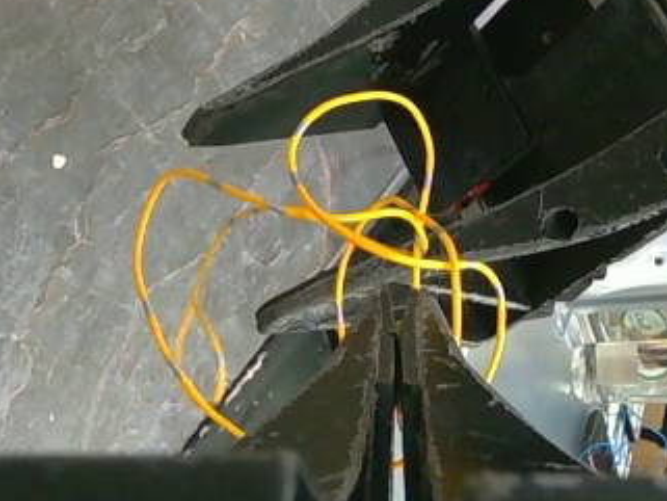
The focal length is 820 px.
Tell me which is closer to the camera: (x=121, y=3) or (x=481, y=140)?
(x=481, y=140)

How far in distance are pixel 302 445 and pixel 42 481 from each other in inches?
1.94

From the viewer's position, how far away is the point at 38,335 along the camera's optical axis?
354 mm

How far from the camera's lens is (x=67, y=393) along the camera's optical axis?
364 mm

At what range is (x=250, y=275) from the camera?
0.468 meters

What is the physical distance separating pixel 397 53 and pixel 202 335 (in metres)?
0.241

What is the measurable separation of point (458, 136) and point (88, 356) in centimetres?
20.8

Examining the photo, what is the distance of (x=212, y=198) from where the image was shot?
44.9cm

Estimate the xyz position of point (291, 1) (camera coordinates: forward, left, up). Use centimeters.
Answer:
(52.5, 2.6, 16.2)

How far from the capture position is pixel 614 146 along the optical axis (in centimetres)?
19.5

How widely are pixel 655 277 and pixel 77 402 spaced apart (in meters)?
0.334

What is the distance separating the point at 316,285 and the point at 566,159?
79mm

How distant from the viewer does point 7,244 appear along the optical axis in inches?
13.60

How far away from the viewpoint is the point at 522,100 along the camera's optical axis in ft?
0.757

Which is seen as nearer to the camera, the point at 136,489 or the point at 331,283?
the point at 136,489

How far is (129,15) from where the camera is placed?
410mm

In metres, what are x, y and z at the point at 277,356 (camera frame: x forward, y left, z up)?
(0.455, 0.030, -0.057)

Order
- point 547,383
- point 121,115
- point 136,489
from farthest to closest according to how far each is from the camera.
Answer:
point 547,383
point 121,115
point 136,489

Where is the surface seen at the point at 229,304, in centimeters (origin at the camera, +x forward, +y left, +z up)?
(45.3, 5.5, -2.9)

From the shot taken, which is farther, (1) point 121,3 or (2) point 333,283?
(1) point 121,3

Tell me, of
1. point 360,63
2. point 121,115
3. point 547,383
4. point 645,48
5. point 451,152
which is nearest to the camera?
point 645,48

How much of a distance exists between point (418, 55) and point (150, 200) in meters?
0.195

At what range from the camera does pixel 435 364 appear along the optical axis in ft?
0.349
